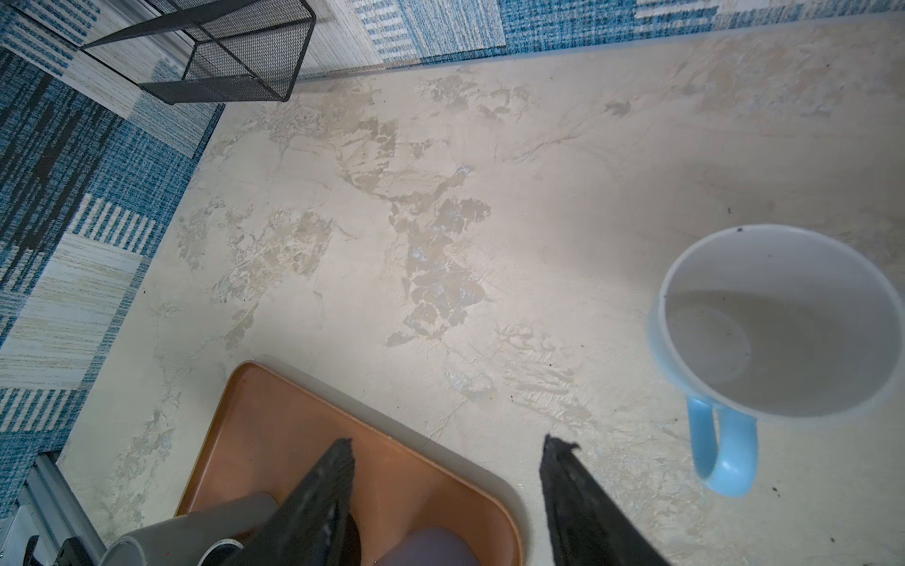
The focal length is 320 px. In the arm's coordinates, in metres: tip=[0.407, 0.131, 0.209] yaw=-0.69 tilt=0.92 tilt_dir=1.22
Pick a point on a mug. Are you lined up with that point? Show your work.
Mug: pixel (796, 366)
Where the gripper would land if lowered straight down: (538, 431)
Error right in the picture ≈ 0.150 m
Error up in the picture ≈ 0.034 m
Picture right, in the arm's axes = (cos(yaw), sin(yaw)) = (cos(-0.69), sin(-0.69)) = (0.771, -0.637)
Picture up, in the arm's axes = (-sin(yaw), cos(yaw)) = (0.637, 0.771)
Move = error right · picture right + error up · picture up = 0.150 · (0.771, -0.637) + 0.034 · (0.637, 0.771) = (0.137, -0.069) m
New position = tip + move = (0.407, 0.131) + (0.137, -0.069) = (0.544, 0.062) m
Distance to move = √(0.137² + (-0.069)²) = 0.153 m
Lined up (within 0.02 m)? 0.153 ≥ 0.02, so no
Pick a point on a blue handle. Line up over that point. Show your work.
Blue handle: pixel (727, 462)
Where the gripper would land if lowered straight down: (538, 431)
Error right in the picture ≈ 0.094 m
Error up in the picture ≈ -0.008 m
Picture right, in the arm's axes = (cos(yaw), sin(yaw)) = (cos(-0.69), sin(-0.69)) = (0.771, -0.637)
Picture up, in the arm's axes = (-sin(yaw), cos(yaw)) = (0.637, 0.771)
Move = error right · picture right + error up · picture up = 0.094 · (0.771, -0.637) + (-0.008) · (0.637, 0.771) = (0.067, -0.066) m
New position = tip + move = (0.407, 0.131) + (0.067, -0.066) = (0.474, 0.065) m
Distance to move = √(0.067² + (-0.066)²) = 0.094 m
Lined up before moving (within 0.02 m)? 0.094 ≥ 0.02, so no
